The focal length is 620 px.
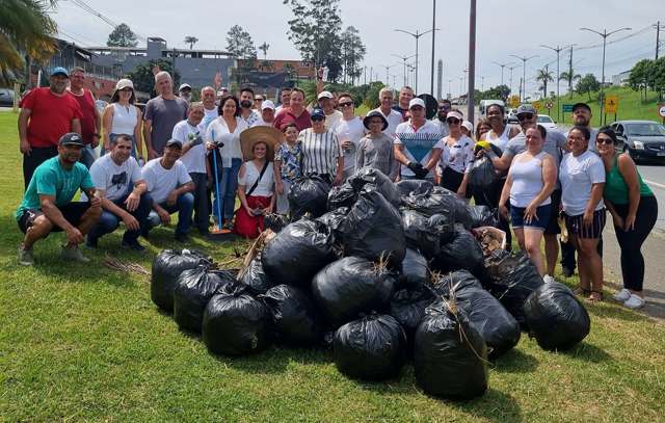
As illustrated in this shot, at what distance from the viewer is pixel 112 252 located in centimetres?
659

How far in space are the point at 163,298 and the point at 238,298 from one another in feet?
3.36

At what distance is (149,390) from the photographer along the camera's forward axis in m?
3.66

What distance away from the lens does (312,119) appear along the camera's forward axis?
7117mm

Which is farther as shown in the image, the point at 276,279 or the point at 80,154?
the point at 80,154

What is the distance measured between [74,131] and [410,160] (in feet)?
13.1

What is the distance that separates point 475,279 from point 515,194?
147 centimetres

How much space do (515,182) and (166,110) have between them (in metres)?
4.72

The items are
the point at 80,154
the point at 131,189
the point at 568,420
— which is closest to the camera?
the point at 568,420

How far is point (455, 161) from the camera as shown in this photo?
7.43m

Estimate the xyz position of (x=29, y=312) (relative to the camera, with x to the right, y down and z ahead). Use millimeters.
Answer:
(-2309, 768, 4703)

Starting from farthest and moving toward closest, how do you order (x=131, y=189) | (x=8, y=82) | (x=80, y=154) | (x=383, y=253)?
(x=8, y=82) > (x=131, y=189) > (x=80, y=154) > (x=383, y=253)

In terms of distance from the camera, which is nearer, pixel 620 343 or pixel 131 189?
pixel 620 343

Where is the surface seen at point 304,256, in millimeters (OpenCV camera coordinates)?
(-200, 325, 4488)

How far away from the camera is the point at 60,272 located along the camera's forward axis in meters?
5.67

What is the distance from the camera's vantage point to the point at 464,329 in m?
3.58

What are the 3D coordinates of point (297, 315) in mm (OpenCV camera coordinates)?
(-241, 718, 4266)

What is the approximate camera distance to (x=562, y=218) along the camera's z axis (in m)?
6.09

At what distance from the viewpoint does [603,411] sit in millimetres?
3668

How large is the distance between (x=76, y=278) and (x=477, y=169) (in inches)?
168

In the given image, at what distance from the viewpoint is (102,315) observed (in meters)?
4.75

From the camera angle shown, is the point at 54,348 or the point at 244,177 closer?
the point at 54,348

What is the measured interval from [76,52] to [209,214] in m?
48.6
